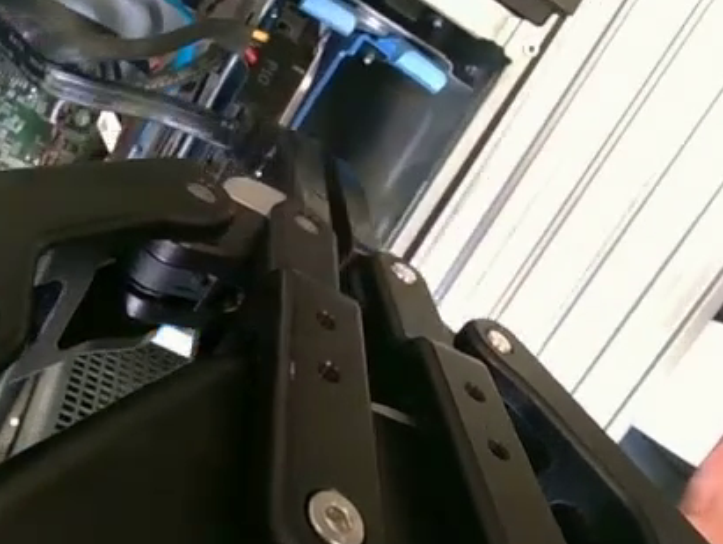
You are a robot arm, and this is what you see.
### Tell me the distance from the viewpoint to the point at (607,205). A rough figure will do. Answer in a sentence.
The point at (607,205) is at a depth of 0.42 m.

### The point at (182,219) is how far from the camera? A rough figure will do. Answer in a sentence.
Looking through the camera, the point at (182,219) is about 0.11 m away.

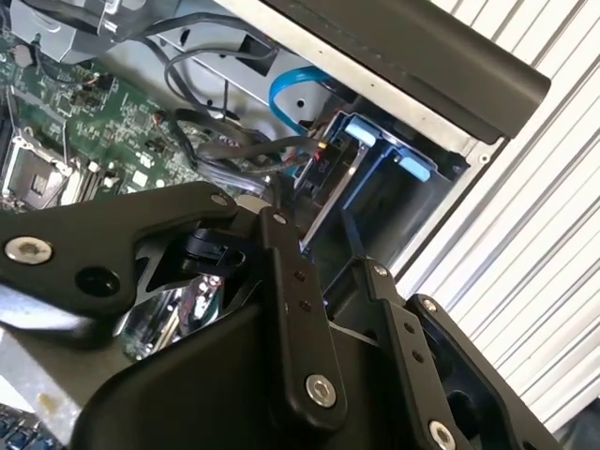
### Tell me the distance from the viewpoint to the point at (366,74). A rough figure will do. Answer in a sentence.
The point at (366,74) is at a depth of 0.17 m.

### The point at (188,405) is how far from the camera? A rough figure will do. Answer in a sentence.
Looking through the camera, the point at (188,405) is about 0.06 m away.

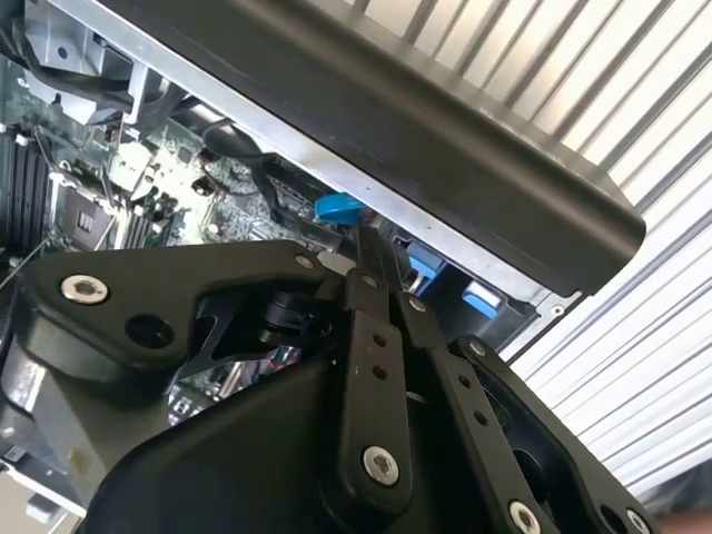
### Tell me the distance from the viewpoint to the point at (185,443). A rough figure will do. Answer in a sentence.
The point at (185,443) is at a depth of 0.06 m.

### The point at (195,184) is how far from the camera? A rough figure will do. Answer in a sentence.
Looking through the camera, the point at (195,184) is about 0.36 m away.

